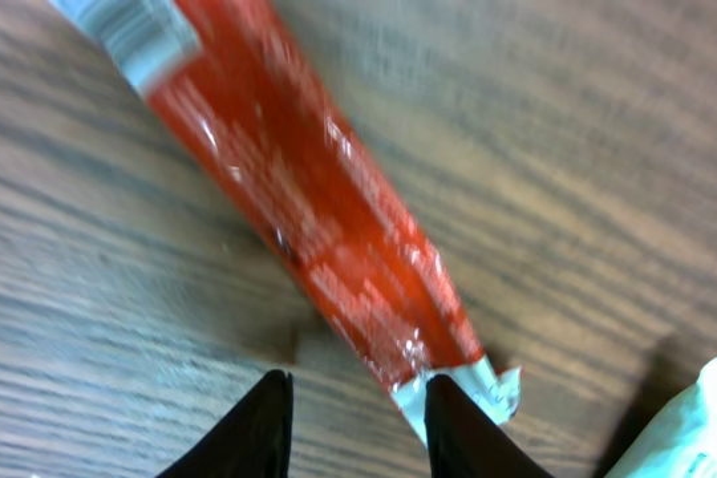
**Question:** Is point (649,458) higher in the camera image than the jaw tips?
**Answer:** no

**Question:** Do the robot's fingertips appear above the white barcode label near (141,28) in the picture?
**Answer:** no

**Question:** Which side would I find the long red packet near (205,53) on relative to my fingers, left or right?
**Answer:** left

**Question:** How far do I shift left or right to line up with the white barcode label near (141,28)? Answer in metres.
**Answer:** left 0.039

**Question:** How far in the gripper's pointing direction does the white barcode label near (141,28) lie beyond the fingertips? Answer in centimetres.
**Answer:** 1.2

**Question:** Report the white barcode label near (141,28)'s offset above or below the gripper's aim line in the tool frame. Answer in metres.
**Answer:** up 0.073

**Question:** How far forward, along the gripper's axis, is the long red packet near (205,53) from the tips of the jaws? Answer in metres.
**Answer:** 0.014

